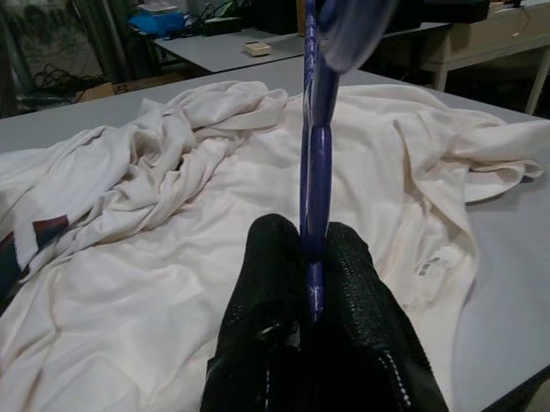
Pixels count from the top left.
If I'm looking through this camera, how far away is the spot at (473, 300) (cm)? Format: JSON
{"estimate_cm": 20.5}
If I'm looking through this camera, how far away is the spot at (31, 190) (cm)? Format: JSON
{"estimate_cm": 27.6}
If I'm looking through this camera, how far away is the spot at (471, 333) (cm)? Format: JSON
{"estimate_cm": 18.9}
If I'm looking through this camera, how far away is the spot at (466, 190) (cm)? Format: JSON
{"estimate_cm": 27.7}
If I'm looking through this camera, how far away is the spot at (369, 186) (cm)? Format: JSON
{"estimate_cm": 26.3}
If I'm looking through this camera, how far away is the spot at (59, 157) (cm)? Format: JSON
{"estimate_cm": 32.0}
